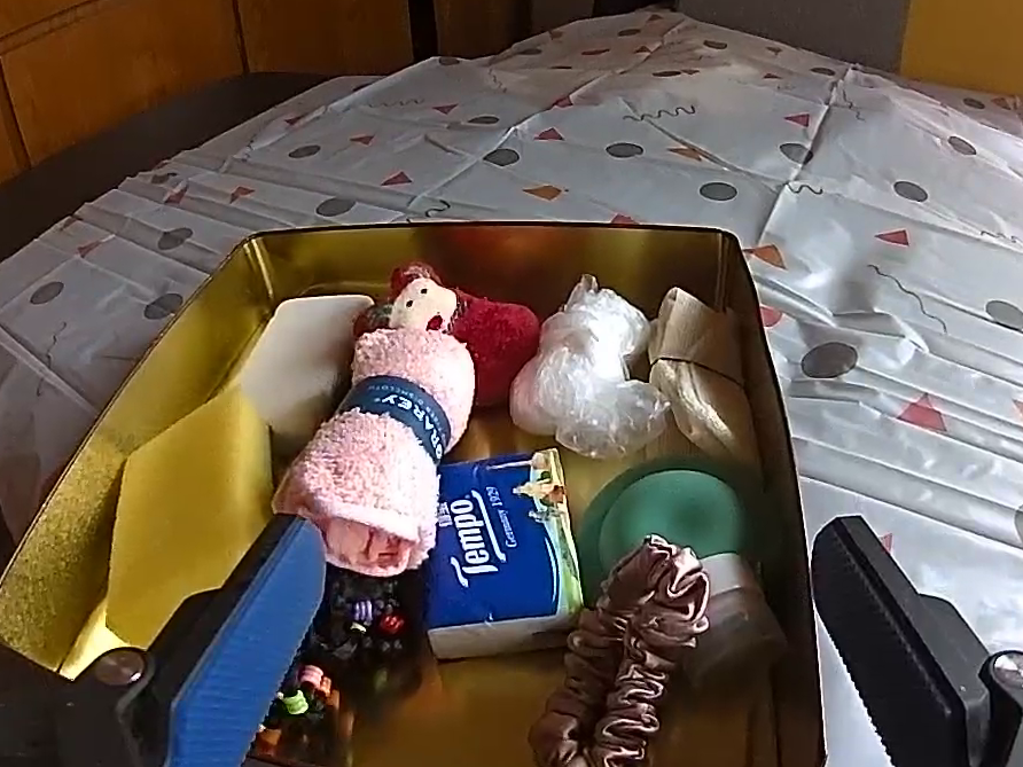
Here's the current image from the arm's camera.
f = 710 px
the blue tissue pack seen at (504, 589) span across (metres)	0.052
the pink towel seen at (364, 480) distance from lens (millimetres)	211
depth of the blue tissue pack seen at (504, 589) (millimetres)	222
